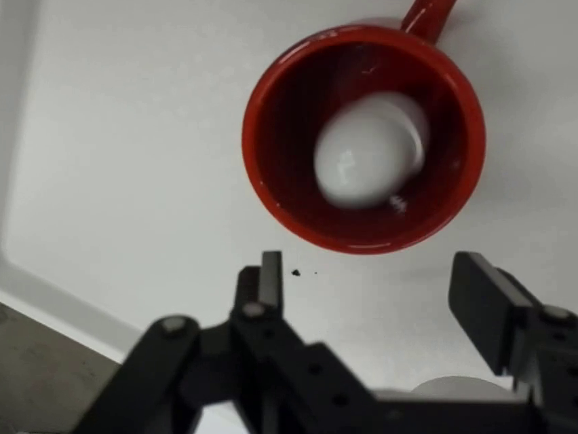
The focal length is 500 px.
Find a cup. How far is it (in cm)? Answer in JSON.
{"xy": [351, 61], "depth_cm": 24.4}
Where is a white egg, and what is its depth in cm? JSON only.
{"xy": [370, 153], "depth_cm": 20.3}
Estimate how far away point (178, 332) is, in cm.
11.3
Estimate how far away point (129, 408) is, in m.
0.092
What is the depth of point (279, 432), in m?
0.105
